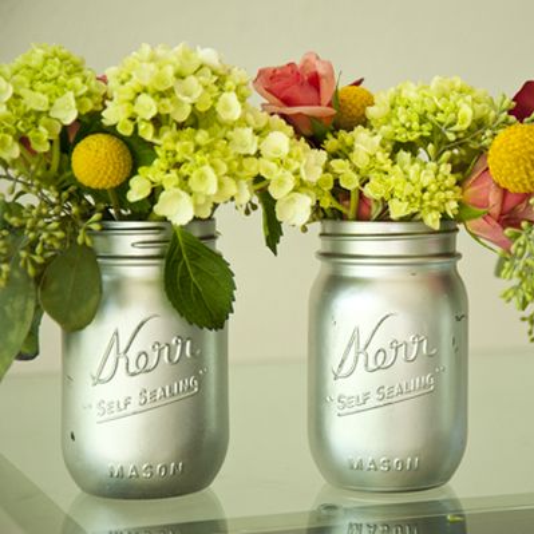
Q: I'm curious how wide the white flower cluster at (x=200, y=133) is. Use millimetres.
A: Roughly 98 millimeters
Q: how far the flower bouquet at (x=387, y=267) from the white flower cluster at (x=200, y=133)
Use millimetres.
A: Roughly 115 millimeters
Q: Wider than 42 millimeters? I mean the flower bouquet at (x=387, y=267).
A: Yes
Q: The flower bouquet at (x=387, y=267) — how long is it in millimetres?
A: Roughly 191 millimeters
